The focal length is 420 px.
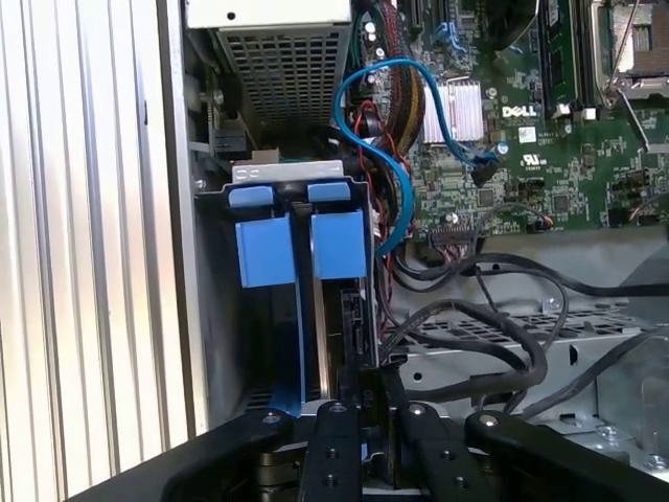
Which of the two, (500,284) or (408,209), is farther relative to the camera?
(500,284)

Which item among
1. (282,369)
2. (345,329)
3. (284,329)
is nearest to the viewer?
(345,329)

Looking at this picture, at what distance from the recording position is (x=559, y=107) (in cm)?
29.0

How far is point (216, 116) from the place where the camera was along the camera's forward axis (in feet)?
0.599

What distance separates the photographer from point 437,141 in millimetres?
303

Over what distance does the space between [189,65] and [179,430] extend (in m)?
0.263

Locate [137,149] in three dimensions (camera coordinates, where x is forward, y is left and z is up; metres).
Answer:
(0.312, 0.149, 0.082)

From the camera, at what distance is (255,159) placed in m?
0.211

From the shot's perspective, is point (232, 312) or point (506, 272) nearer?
point (232, 312)

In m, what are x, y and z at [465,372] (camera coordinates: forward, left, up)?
(0.227, -0.072, -0.064)

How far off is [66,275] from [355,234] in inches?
9.86

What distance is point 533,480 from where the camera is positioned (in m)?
0.093

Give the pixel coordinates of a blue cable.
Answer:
(341, 117)

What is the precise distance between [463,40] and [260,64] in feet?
0.633

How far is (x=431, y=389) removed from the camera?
22.5 cm

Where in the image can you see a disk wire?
(424,315)

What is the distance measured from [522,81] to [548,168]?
69 millimetres

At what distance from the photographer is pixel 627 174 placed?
0.315m

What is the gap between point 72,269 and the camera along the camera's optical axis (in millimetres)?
305
